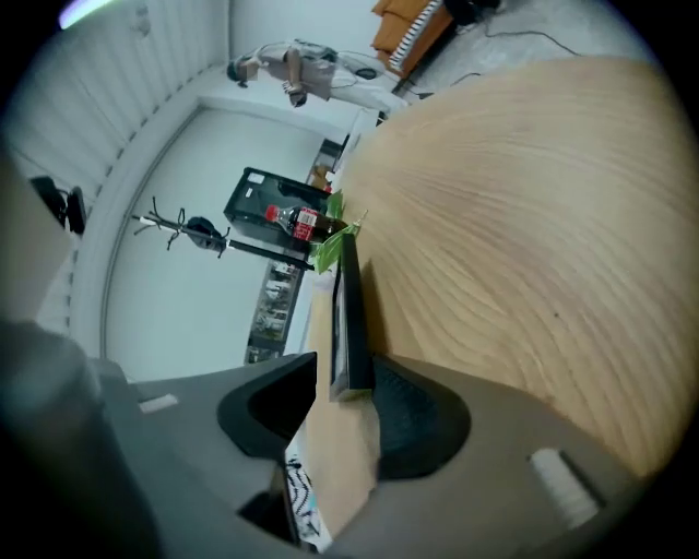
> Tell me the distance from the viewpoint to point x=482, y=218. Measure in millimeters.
75 mm
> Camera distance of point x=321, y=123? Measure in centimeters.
159.3 cm
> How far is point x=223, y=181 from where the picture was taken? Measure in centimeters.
135.3 cm
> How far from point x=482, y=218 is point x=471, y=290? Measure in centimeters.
4.2 cm
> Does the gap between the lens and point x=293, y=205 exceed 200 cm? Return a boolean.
false
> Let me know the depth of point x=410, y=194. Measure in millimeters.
151 mm
